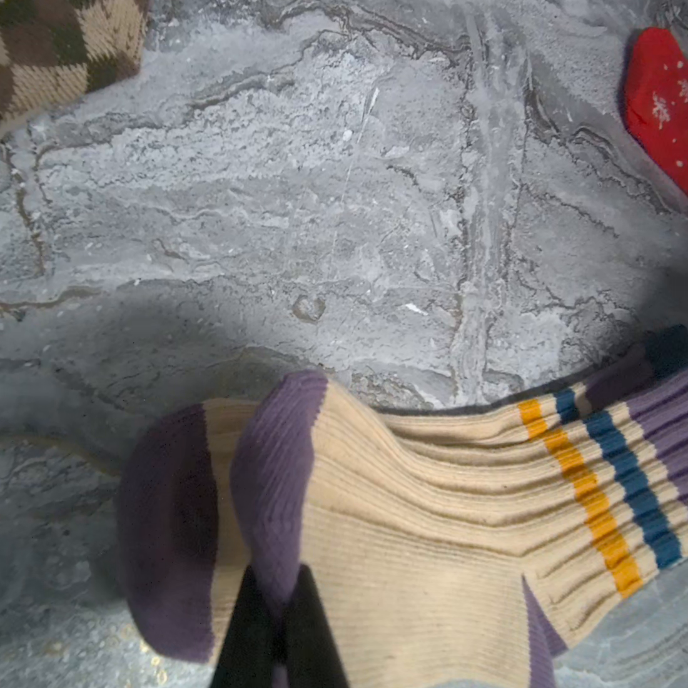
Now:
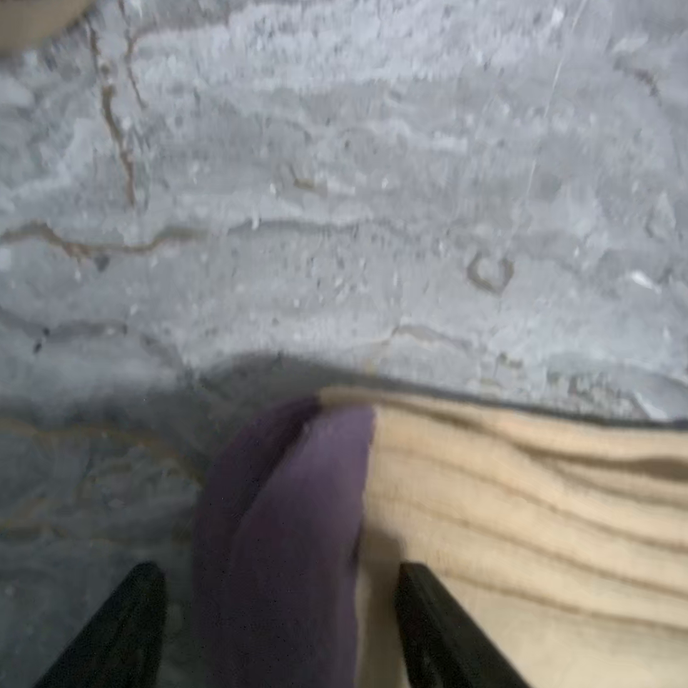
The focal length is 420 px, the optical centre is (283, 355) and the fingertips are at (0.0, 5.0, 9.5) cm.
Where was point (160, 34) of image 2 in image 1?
[59, 151]
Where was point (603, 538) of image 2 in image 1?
[418, 484]
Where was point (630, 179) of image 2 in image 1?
[402, 241]
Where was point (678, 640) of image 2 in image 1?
[464, 551]
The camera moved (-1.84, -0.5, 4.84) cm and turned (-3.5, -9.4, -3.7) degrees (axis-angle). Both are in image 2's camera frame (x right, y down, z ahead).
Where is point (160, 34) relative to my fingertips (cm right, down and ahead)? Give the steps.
Match in image 1: (59, 151)
Lens distortion: small
Corrected for the turn = (59, 151) rotated by (3.5, 9.4, 3.7) degrees = (149, 122)
Disparity in y = 122 - 34 = 88 px
Pixels from centre = 122 - 355 = -233 px
Depth = (focal length * move down - pixels from centre * move ahead) / disparity = (420 * (-0.5) - (-233) * 4.84) / 88 = (-210 - (-1127.72)) / 88 = 917.72 / 88 = 10.4 cm
Right of the camera: about -3.1 cm
Down from the camera: about -7.4 cm
From the fingertips = (right, down, depth) - fingertips = (-3.1, -7.4, 10.4) - (0.0, 5.0, 9.5) = (-3.1, -12.4, 0.9) cm
Is that point where the fingertips would close? no
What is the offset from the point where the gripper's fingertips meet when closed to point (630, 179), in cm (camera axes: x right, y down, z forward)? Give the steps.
Match in image 1: (402, 241)
Lens distortion: small
Corrected for the turn = (402, 241) rotated by (3.5, 9.4, 3.7) degrees = (493, 215)
Disparity in x = 493 - 630 = -137 px
Pixels from centre = 493 - 283 = 210 px
Depth = (focal length * move right - pixels from centre * move ahead) / disparity = (420 * (-1.84) - 210 * 4.84) / (-137) = (-772.8 - 1016.4) / (-137) = -1789.2 / (-137) = 13.1 cm
Right of the camera: about 10.9 cm
Down from the camera: about -5.1 cm
From the fingertips = (right, down, depth) - fingertips = (10.9, -5.1, 13.1) - (0.0, 5.0, 9.5) = (10.9, -10.1, 3.6) cm
Is that point where the fingertips would close? no
